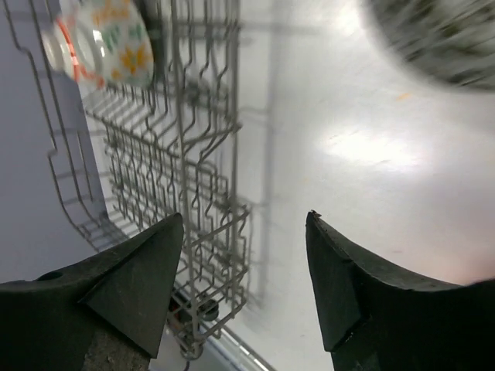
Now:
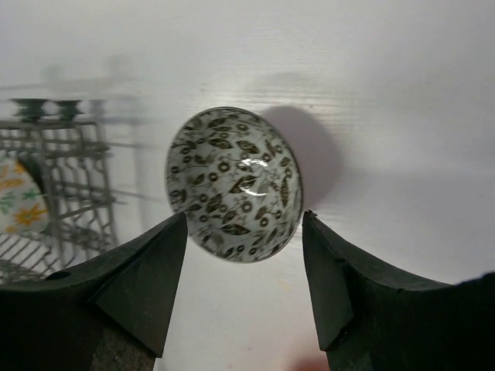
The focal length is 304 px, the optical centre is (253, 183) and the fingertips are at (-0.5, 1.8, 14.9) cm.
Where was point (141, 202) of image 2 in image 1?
[276, 35]
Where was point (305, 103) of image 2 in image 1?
out of view
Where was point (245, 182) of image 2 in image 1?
out of view
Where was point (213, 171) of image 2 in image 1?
out of view
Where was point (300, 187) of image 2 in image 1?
out of view
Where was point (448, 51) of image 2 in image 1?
out of view
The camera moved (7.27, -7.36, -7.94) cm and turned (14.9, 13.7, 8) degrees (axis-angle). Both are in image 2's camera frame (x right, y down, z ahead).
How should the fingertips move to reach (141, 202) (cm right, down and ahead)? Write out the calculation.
Match in image 1: (276, 35)
Lens distortion: small
Corrected for the turn = (276, 35) rotated by (-14.9, -13.7, -8) degrees = (190, 125)
Disparity in y = 125 - 202 = -77 px
Pixels from centre = 125 - 183 = -58 px
Depth = (focal length × move down - pixels from centre × move ahead) / disparity = (304 × (-7.36) - (-58) × (-7.94)) / (-77) = (-2237.44 - 460.52) / (-77) = -2697.96 / (-77) = 35.0 cm
Right of the camera = (x - centre x) × depth / focal length = (141 - 253) × 35.0 / 304 = -12.9 cm
Down from the camera = (y - centre y) × depth / focal length = (202 - 183) × 35.0 / 304 = 2.2 cm
Offset = (right, down, depth) - fingertips = (-12.9, 2.2, 35.0) - (-0.5, 1.8, 14.9) = (-12.4, 0.4, 20.1) cm
Between the fingers? no
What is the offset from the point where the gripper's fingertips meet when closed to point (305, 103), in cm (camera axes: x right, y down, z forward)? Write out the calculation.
Match in image 1: out of view, so can't triangulate
Depth by eye ≈ 23.9 cm
Right of the camera = (x - centre x) × depth / focal length = (305 - 253) × 23.9 / 304 = 4.1 cm
Down from the camera = (y - centre y) × depth / focal length = (103 - 183) × 23.9 / 304 = -6.3 cm
Offset = (right, down, depth) - fingertips = (4.1, -6.3, 23.9) - (-0.5, 1.8, 14.9) = (4.6, -8.1, 9.0) cm
Between the fingers? no
